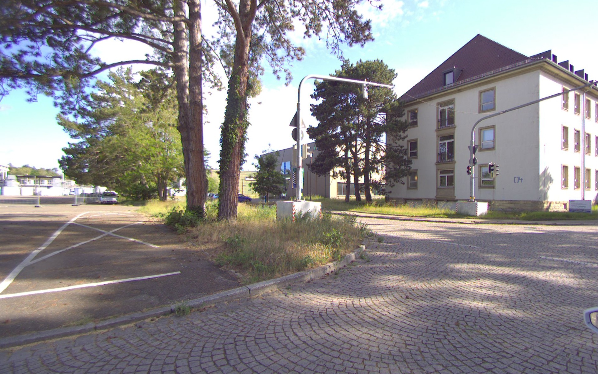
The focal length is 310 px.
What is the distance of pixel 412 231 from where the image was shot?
11657 millimetres

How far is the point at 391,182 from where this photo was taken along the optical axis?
1249 inches

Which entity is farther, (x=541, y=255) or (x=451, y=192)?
(x=451, y=192)

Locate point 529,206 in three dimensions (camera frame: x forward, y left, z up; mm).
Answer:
(25956, -19296, -1400)

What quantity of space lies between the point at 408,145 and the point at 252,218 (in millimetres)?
30019

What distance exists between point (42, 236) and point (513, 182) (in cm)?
3186

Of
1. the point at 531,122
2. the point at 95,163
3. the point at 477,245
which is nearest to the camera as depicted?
the point at 477,245

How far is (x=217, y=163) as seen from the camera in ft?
36.3

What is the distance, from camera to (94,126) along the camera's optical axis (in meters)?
40.7

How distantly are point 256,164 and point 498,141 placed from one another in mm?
27714

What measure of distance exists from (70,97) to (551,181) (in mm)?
35027

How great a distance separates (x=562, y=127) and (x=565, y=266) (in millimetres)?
30217

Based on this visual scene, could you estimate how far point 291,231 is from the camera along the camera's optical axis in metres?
8.94

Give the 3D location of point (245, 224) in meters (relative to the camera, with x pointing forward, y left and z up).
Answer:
(9.45, 1.72, -1.05)

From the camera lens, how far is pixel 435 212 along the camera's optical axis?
21.0 metres

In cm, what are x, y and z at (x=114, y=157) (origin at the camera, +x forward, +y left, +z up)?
(4635, 2819, 464)

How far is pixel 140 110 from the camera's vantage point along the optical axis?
641 inches

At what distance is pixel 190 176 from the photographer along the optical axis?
11086 millimetres

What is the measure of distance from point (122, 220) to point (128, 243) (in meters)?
5.74

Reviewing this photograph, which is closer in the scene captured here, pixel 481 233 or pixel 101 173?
pixel 481 233

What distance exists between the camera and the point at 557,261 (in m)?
6.78

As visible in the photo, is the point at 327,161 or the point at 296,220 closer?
the point at 296,220

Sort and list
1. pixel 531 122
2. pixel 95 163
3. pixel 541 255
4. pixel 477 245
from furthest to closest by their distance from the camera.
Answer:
1. pixel 95 163
2. pixel 531 122
3. pixel 477 245
4. pixel 541 255
